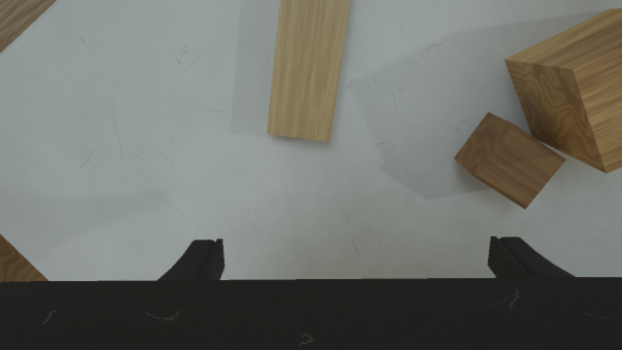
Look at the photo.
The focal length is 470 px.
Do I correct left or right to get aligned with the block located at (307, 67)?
Going by the photo, left.
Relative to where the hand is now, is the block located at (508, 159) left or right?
Right!
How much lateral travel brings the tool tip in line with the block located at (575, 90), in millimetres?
73 mm right to line up with the block located at (575, 90).
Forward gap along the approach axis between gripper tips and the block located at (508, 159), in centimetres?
It's 6.7 cm.
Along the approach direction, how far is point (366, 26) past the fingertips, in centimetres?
Looks like 9.7 cm.
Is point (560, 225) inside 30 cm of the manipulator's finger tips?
Yes.
